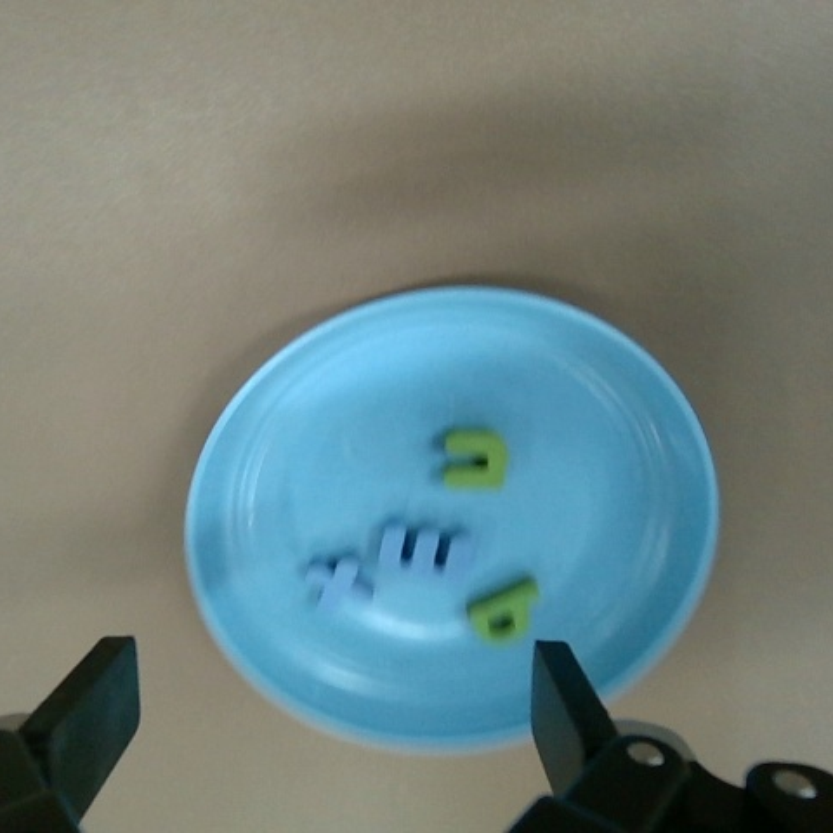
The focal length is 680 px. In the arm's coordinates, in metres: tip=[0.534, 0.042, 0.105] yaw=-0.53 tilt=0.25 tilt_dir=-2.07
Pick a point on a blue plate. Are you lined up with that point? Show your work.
Blue plate: pixel (323, 459)
Going straight down, the gripper lands at: (347, 486)
Gap right in the image ≈ -0.008 m
Gap up in the image ≈ 0.012 m
Image right, in the arm's axes = (cos(yaw), sin(yaw)) = (cos(-0.53), sin(-0.53)) = (0.863, -0.506)
Image up, in the arm's axes = (-sin(yaw), cos(yaw)) = (0.506, 0.863)
Move = gap right × image right + gap up × image up = -0.008 × (0.863, -0.506) + 0.012 × (0.506, 0.863) = (-0.001, 0.014) m
Target = tip + move = (0.534, 0.042) + (-0.001, 0.014) = (0.533, 0.056) m
Length of the move = √((-0.001)² + 0.014²) = 0.014 m
Lined up (within 0.02 m)? 0.014 < 0.02, so yes
